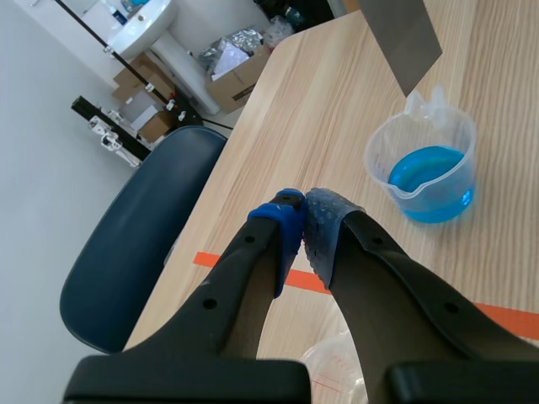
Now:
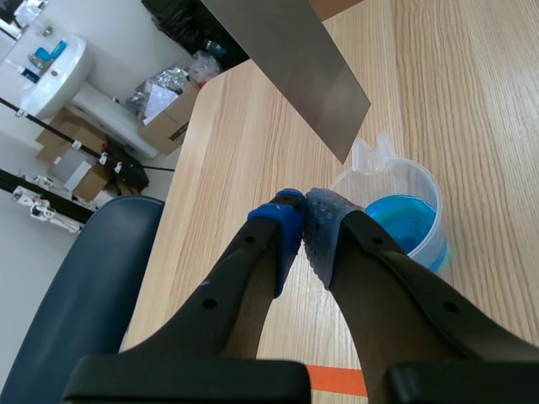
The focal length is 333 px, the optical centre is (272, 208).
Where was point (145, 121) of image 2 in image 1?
[213, 77]
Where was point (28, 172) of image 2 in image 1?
[104, 105]
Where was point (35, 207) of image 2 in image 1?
[106, 137]
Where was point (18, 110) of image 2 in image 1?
[106, 46]
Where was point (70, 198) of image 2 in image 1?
[135, 136]
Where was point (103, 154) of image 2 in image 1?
[170, 101]
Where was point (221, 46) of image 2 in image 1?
[300, 14]
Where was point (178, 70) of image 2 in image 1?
[253, 32]
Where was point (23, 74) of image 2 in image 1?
[113, 15]
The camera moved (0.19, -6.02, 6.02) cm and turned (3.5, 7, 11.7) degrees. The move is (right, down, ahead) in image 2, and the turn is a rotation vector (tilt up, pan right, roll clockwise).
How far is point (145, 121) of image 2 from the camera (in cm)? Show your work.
In image 1: (213, 77)
Lens distortion: small
Without the rotation = (213, 77) rotated by (-3.5, -7, -11.7) degrees = (148, 115)
Shift in y = 115 - 121 = -6 px, too small to triangulate
Depth ~ 206.0 cm
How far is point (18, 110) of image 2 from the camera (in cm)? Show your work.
In image 1: (106, 46)
Lens distortion: small
Without the rotation = (106, 46) rotated by (-3.5, -7, -11.7) degrees = (27, 102)
Shift in x = 27 - 18 = 9 px, too small to triangulate
Depth ~ 145.2 cm
